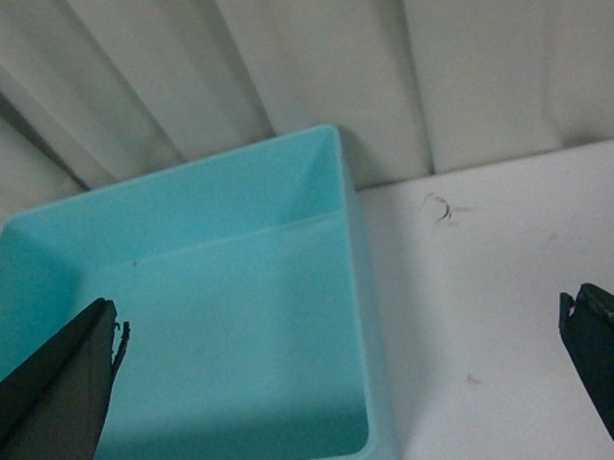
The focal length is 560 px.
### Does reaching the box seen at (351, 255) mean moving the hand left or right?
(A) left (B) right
(B)

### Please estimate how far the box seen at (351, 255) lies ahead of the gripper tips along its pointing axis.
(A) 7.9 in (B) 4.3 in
(A)

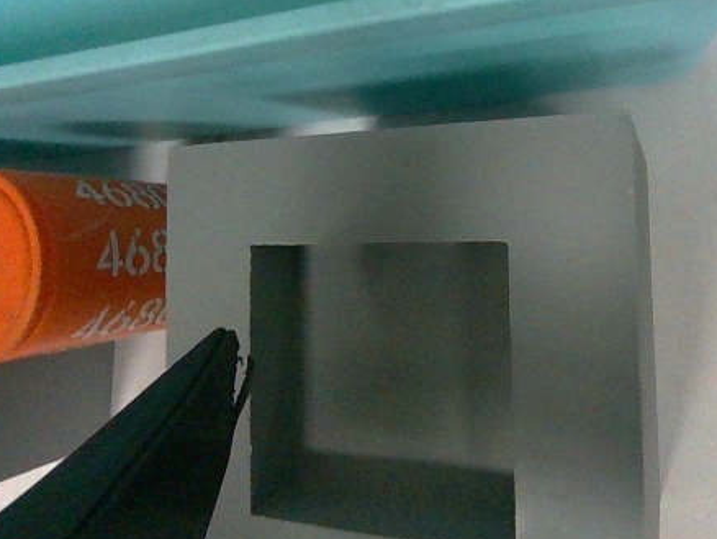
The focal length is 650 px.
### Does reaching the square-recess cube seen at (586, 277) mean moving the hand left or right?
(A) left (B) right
(B)

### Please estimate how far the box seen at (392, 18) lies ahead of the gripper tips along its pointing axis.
0.7 in.

